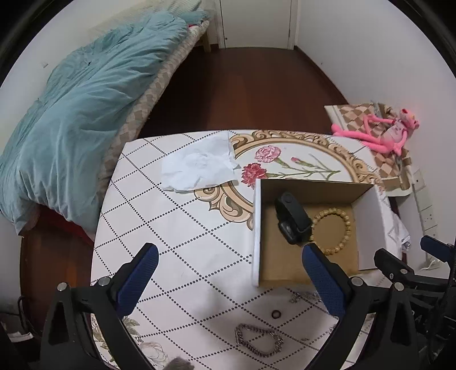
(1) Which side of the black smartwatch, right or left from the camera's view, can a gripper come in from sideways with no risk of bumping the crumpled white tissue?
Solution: Right.
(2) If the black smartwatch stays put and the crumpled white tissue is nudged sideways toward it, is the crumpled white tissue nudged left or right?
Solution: Right.
